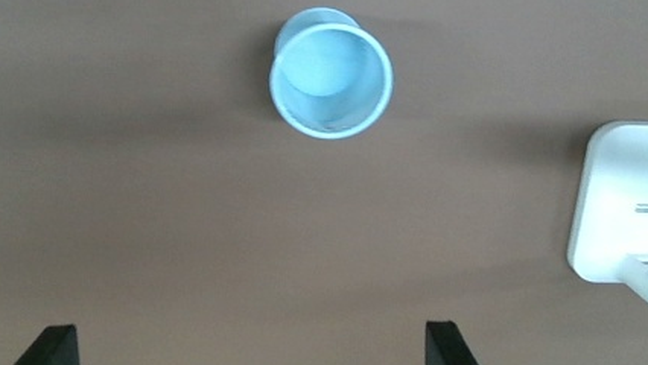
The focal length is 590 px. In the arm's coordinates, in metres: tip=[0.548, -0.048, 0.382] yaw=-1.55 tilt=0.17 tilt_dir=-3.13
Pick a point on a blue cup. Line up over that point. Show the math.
Blue cup: pixel (333, 69)
Spot straight below the gripper: (273, 86)
Gap right in the image ~ 0.053 m
Gap up in the image ~ -0.006 m, after correcting for the viewing angle (in raw pixels, the point is above the landing spot)
Image right, in the arm's axes = (cos(yaw), sin(yaw)) = (cos(-1.55), sin(-1.55)) = (0.021, -1.000)
Image up, in the arm's axes = (-sin(yaw), cos(yaw)) = (1.000, 0.021)
Move = gap right * image right + gap up * image up = 0.053 * (0.021, -1.000) + (-0.006) * (1.000, 0.021) = (-0.005, -0.053) m
New position = tip + move = (0.548, -0.048) + (-0.005, -0.053) = (0.543, -0.101) m
Distance to move = sqrt((-0.005)**2 + (-0.053)**2) = 0.053 m
Lined up to begin with (within 0.02 m)? 0.053 >= 0.02, so no
